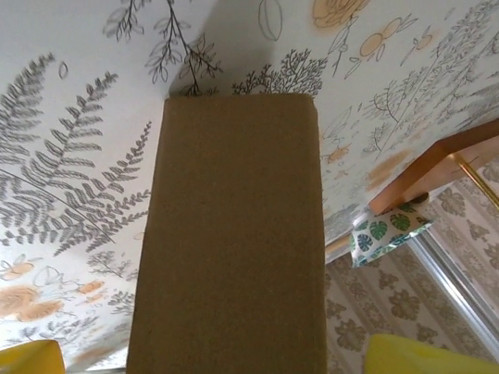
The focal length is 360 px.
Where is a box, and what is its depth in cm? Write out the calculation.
Pixel: (228, 268)
Edges: (139, 268), (324, 268)
Size in pixels = 324 - 139 = 185 px
True size ≈ 4.9 cm
Distance = focal length · true size / size in pixels = 360 · 4.9 / 185 = 9.5 cm
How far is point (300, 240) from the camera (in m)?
0.10
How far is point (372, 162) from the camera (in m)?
0.31
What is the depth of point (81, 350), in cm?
40.4
